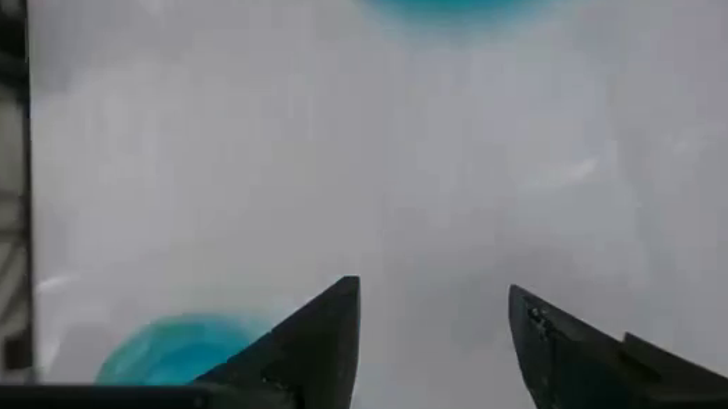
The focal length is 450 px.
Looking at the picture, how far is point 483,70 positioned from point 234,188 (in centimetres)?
15.2

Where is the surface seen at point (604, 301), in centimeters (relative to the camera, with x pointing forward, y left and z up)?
(19.5, -10.8, -4.3)

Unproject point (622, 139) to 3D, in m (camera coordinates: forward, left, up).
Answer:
(0.200, -0.118, 0.029)

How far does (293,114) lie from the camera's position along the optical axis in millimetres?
258

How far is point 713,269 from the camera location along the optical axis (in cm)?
18.2

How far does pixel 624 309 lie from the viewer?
0.630 feet

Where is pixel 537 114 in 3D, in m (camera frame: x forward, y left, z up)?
(0.214, -0.084, 0.043)

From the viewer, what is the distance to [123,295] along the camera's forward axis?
28.3cm

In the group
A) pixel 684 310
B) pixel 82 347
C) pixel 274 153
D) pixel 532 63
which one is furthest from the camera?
pixel 82 347

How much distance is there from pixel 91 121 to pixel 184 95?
0.07 m

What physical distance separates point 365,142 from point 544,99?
9.2cm

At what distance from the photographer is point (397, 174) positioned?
0.23m

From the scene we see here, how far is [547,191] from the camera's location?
0.21 meters

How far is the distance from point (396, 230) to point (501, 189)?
56mm

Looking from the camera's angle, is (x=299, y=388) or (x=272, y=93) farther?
(x=272, y=93)

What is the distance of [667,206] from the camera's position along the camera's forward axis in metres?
0.19

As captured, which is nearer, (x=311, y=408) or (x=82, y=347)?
(x=311, y=408)

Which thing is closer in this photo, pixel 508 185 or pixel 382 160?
pixel 508 185

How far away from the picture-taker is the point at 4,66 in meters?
0.32

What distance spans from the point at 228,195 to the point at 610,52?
213 millimetres

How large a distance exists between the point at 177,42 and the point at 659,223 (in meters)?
0.29

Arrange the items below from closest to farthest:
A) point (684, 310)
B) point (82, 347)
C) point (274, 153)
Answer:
1. point (684, 310)
2. point (274, 153)
3. point (82, 347)

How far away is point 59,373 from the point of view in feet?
0.96
